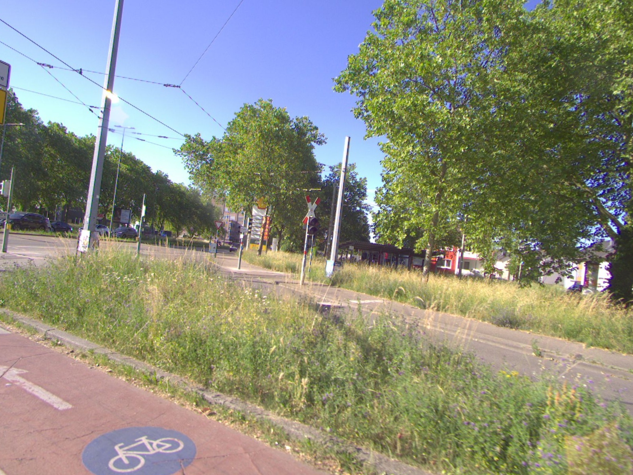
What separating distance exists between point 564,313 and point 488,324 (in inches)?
84.0

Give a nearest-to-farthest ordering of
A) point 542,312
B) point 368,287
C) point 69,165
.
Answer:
point 542,312 → point 368,287 → point 69,165

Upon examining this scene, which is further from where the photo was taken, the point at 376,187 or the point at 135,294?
the point at 376,187

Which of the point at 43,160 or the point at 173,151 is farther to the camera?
the point at 43,160

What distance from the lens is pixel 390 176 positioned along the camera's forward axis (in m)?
16.8

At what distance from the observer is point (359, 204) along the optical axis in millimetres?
65744

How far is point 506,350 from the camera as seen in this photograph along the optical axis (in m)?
9.10

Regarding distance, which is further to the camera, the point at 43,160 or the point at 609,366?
the point at 43,160

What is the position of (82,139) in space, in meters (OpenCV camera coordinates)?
(-42.17, -17.05, 68.48)

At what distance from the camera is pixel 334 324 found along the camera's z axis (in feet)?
30.6

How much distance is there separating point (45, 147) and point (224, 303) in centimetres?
6677

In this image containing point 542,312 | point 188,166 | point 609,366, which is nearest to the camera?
point 609,366

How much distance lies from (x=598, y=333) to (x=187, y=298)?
34.1ft

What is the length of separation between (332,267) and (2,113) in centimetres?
1424

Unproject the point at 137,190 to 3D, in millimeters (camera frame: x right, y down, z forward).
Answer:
(-36205, -9133, 76872)

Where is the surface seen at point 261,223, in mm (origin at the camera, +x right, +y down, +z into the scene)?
(-6064, -1445, 42368)

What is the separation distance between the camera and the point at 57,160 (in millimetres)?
57822

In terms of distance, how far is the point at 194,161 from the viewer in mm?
39785

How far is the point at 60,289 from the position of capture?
5.74 m

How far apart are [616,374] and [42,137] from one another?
2697 inches

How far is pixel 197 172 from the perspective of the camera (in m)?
38.9

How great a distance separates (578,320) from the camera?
1113 cm

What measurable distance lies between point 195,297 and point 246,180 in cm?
2664
